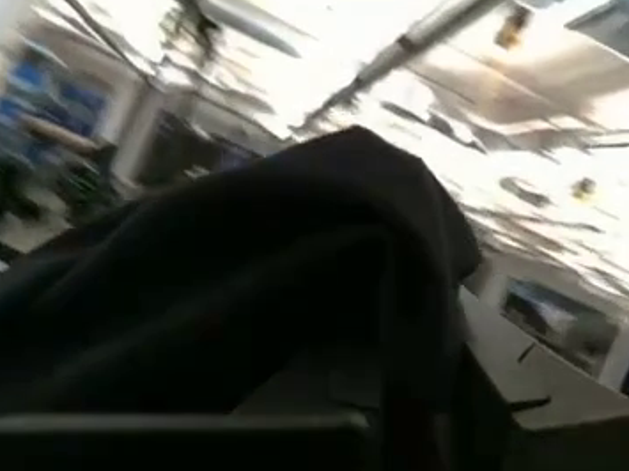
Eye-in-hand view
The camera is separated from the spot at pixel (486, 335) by seventy-seven millimetres.
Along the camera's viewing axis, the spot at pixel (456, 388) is seventy-three millimetres out.
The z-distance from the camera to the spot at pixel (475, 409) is sixty-eight millimetres.
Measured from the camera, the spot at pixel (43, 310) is ninety-five millimetres away.
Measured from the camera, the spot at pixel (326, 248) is eighty-seven millimetres away.
